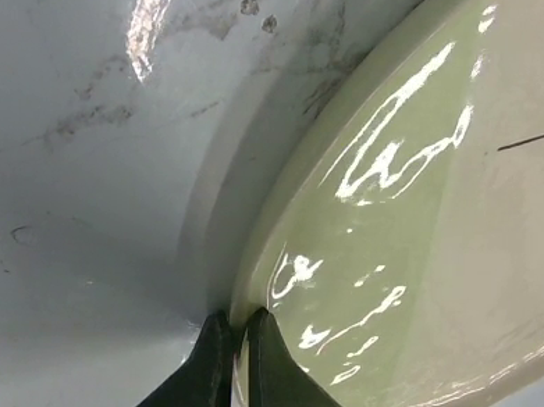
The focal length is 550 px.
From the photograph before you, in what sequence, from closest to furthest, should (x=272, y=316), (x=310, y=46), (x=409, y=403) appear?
(x=310, y=46), (x=272, y=316), (x=409, y=403)

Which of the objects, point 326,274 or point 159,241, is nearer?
point 159,241

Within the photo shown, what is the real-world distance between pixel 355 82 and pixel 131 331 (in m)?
0.081

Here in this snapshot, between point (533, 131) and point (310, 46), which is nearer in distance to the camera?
point (310, 46)

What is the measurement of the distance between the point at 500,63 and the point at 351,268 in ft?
0.205

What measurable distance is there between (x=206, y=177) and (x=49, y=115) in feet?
0.115

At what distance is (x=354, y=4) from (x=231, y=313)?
79 millimetres

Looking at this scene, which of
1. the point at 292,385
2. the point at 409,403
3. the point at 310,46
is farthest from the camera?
the point at 409,403

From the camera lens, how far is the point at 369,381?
0.646ft

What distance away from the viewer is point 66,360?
132 millimetres

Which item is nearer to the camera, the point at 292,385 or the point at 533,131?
the point at 292,385

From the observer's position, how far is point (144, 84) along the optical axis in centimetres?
9.9

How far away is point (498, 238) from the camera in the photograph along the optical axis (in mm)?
175

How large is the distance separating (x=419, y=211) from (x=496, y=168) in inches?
0.97

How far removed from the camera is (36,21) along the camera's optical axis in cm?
8.5

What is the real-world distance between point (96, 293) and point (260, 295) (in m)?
0.041

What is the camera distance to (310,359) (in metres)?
0.170

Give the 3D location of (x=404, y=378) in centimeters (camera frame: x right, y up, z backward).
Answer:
(5.1, -6.8, -20.8)

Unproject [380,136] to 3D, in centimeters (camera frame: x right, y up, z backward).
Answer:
(2.5, 1.5, -12.7)

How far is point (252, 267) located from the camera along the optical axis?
0.439ft

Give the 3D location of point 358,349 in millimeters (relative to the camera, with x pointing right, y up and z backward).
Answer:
(29, -49, -180)

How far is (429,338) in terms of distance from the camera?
19.6cm

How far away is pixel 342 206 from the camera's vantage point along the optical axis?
135 millimetres
